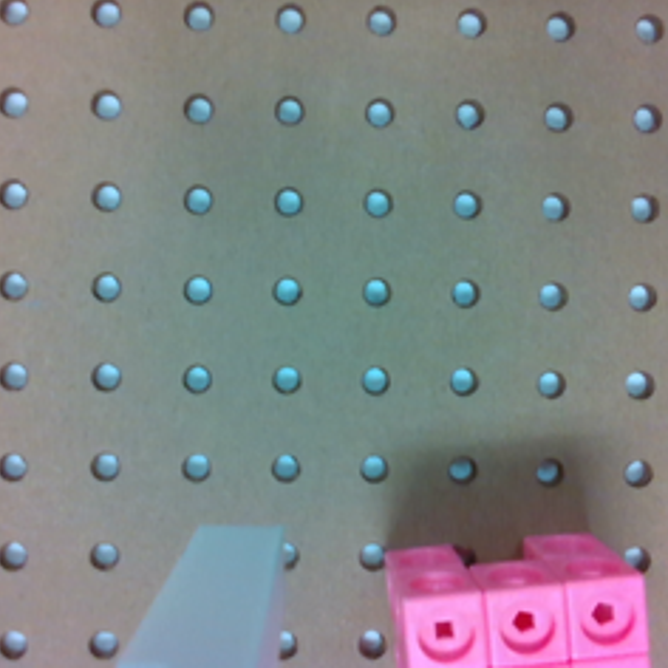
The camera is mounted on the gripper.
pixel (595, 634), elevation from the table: 36 mm
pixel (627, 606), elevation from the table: 36 mm
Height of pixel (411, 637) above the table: 36 mm
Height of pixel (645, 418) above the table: 0 mm
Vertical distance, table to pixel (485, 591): 37 mm
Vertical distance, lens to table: 238 mm
